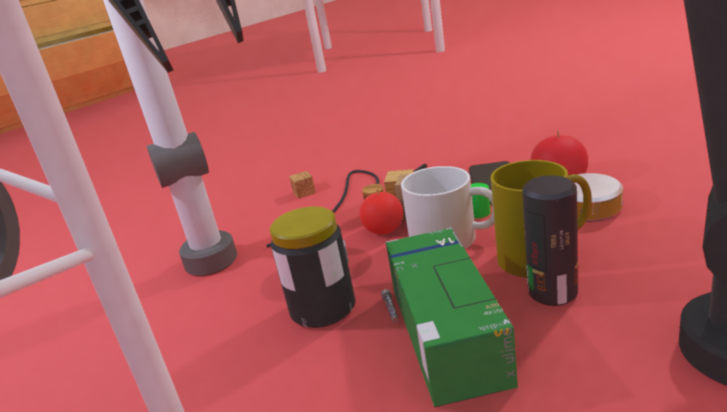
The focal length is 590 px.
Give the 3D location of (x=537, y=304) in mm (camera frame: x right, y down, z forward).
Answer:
(189, 107, 642)

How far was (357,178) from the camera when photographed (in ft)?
3.42

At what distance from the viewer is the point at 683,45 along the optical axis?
144.1 centimetres

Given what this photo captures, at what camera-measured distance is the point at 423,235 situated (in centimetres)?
67.6

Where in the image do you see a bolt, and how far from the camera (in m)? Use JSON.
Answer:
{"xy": [389, 305], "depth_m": 0.670}

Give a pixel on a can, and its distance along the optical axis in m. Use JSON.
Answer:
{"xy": [551, 239], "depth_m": 0.594}

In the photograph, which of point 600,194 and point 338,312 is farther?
point 600,194

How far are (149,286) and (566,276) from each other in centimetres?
55.2

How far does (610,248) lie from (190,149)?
1.773 feet

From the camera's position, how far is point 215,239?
0.82m

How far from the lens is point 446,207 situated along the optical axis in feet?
2.41

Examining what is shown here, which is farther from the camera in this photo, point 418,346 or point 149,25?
point 418,346

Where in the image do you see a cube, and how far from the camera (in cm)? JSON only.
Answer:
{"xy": [303, 184], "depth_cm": 99.8}

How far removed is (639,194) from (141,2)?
0.70 meters

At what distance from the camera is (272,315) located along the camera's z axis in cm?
70.8

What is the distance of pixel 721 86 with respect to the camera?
16.46 inches

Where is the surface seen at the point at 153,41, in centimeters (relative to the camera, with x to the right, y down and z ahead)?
(-26.1, -20.4, 73.0)

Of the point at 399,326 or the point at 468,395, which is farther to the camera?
the point at 399,326

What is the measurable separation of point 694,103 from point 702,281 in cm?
59.2

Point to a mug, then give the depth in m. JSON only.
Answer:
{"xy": [442, 204], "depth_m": 0.732}

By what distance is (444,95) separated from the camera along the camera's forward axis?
1.41m
